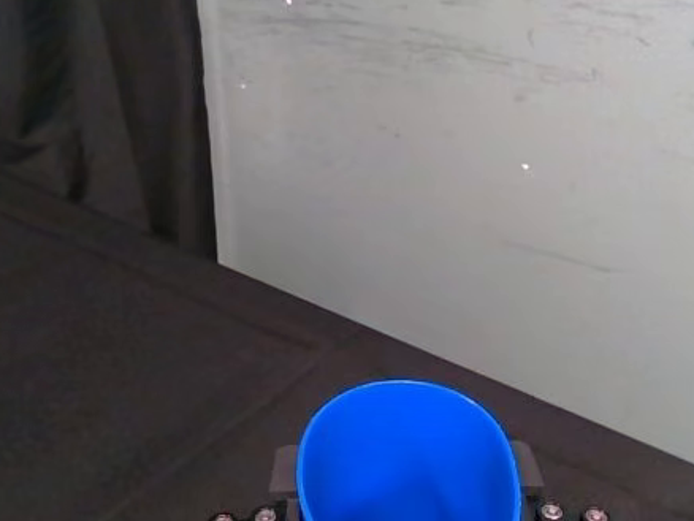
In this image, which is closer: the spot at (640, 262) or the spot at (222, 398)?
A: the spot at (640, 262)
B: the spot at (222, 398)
B
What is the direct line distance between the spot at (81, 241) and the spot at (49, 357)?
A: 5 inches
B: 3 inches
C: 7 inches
C
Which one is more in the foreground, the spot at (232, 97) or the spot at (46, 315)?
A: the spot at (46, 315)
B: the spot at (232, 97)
A
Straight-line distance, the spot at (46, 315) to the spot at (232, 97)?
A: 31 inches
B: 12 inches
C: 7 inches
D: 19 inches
D
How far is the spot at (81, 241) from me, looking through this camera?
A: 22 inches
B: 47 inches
A
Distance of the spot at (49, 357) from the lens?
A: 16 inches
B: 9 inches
A
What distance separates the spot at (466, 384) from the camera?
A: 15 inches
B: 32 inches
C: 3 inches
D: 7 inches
A
